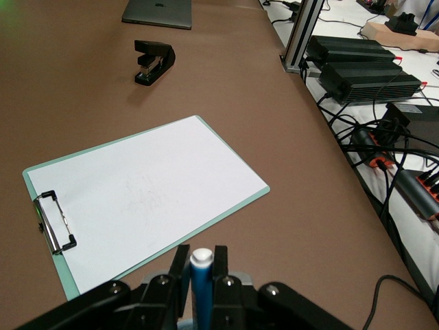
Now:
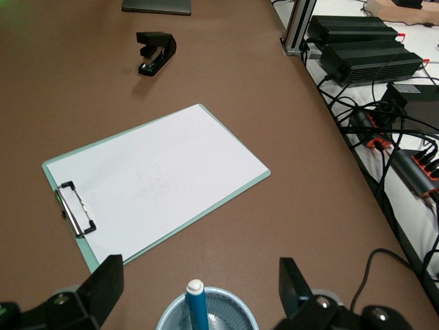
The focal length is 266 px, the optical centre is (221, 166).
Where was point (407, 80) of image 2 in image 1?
[406, 100]
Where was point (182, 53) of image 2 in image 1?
[181, 65]
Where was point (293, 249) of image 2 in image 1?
[294, 273]
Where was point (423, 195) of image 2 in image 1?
[429, 218]
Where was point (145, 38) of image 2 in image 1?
[143, 46]
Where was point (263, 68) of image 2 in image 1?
[262, 83]
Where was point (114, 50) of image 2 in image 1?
[111, 58]
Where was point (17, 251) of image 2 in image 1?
out of view
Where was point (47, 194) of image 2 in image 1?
[25, 203]
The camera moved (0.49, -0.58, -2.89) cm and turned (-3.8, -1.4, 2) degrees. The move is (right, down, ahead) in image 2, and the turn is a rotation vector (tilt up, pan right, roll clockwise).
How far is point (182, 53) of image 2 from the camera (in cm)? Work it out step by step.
Same point in image 1: (181, 65)
Lens distortion: small
With the camera's turn undone = (181, 65) rotated by (3.8, 1.4, -2) degrees = (183, 46)
Shift in y = 46 - 53 = -7 px, too small to triangulate
Depth: about 68.7 cm
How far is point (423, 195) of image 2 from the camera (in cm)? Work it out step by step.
Same point in image 1: (429, 218)
Lens distortion: small
With the camera's turn undone = (429, 218) rotated by (3.8, 1.4, -2) degrees = (439, 193)
Shift in x = 439 - 423 = 16 px
Pixels from centre = 439 - 221 = 218 px
Depth = (focal length * move right - pixels from centre * move ahead) / shift = (266 * 0.49 - 218 * (-2.89)) / 16 = (130.34 - (-630.02)) / 16 = 760.36 / 16 = 47.5 cm
